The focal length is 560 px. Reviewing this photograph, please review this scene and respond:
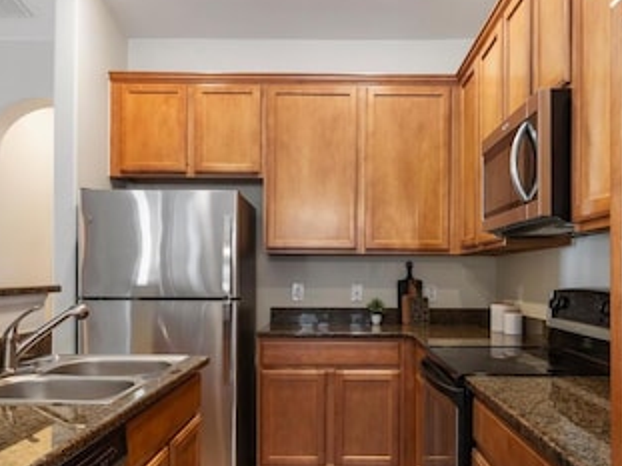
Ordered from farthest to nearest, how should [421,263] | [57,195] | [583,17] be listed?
1. [421,263]
2. [57,195]
3. [583,17]

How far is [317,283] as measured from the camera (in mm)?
3745

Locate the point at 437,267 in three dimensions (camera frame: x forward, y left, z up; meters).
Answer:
(3.72, -0.85, -0.24)

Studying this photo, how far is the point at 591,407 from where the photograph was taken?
4.48 ft

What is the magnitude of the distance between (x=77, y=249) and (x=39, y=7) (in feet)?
5.30

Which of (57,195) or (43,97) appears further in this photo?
(43,97)

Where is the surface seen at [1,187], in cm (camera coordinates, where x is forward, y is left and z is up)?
(453, 241, 34)

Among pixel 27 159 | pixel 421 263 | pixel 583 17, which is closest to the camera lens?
pixel 583 17

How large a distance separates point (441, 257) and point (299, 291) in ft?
3.18

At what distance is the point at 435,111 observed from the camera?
346 centimetres

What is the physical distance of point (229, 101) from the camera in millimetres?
3488

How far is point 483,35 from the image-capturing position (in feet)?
9.04

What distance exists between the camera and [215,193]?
9.90 ft

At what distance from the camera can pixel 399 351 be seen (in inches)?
124

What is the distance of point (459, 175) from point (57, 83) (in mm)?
2241

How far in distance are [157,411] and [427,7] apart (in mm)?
2696

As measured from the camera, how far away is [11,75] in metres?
4.05

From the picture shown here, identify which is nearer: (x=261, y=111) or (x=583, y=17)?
(x=583, y=17)

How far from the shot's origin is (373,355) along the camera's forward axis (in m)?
3.16

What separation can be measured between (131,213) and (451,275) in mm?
2047

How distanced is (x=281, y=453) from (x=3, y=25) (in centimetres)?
328

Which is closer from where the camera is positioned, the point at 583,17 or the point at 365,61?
the point at 583,17

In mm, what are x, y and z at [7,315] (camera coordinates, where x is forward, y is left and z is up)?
(2002, 1060, -293)
